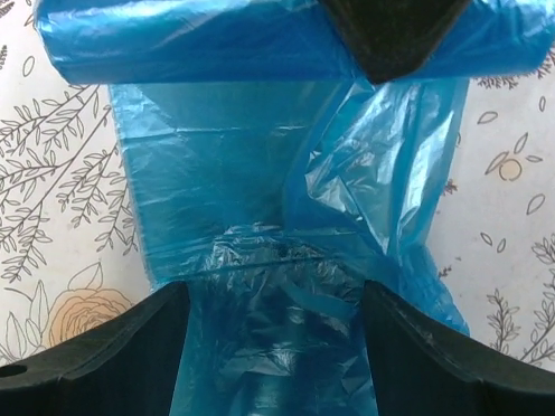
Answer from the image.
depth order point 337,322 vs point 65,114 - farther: point 65,114
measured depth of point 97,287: 16.2cm
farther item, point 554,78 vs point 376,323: point 554,78
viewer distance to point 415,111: 12.9cm
